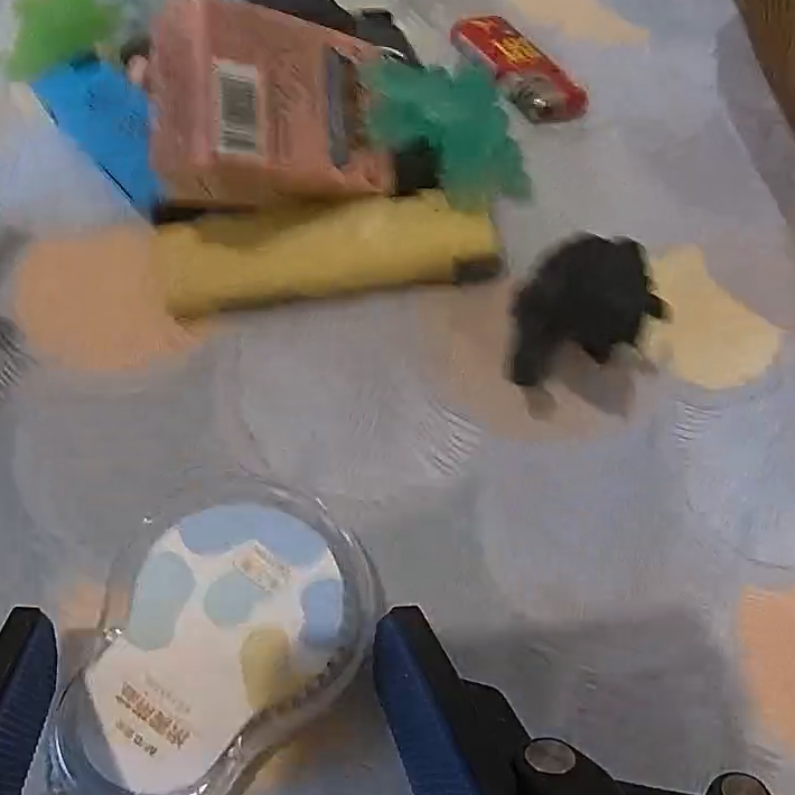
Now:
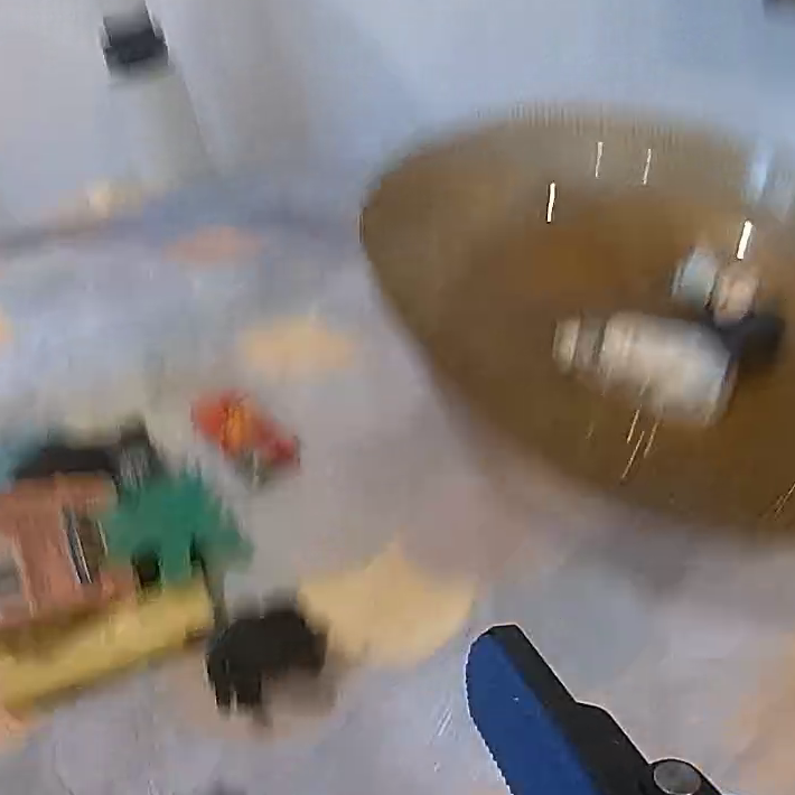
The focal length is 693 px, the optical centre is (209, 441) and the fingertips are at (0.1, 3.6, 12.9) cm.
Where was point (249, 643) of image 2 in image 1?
[604, 273]
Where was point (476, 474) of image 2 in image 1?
[777, 214]
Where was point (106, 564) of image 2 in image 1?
[365, 142]
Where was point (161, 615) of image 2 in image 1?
[425, 229]
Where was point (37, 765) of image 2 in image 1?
[210, 399]
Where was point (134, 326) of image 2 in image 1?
out of view
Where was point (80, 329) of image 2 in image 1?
out of view
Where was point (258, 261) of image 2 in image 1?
out of view
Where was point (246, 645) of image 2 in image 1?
[600, 275]
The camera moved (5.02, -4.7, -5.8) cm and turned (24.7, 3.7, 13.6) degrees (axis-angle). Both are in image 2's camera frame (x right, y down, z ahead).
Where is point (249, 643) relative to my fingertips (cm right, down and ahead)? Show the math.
Match in image 1: (604, 273)
Lens distortion: too large to triangulate
Depth ≈ 17.7 cm
Right of the camera ≈ 1.1 cm
Down from the camera ≈ 5.3 cm
From the fingertips = (right, down, depth) - fingertips = (1.1, 5.3, 17.7) - (0.1, 3.6, 12.9) = (1.0, 1.7, 4.8) cm
Would closing now pinch that exact spot? no
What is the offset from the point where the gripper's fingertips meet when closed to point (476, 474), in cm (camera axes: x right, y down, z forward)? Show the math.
Match in image 1: (777, 214)
Lens distortion: too large to triangulate
Depth ≈ 24.1 cm
Right of the camera ≈ 9.8 cm
Down from the camera ≈ 1.2 cm
From the fingertips = (right, down, depth) - fingertips = (9.8, 1.2, 24.1) - (0.1, 3.6, 12.9) = (9.7, -2.4, 11.2) cm
Would closing now pinch that exact spot? no
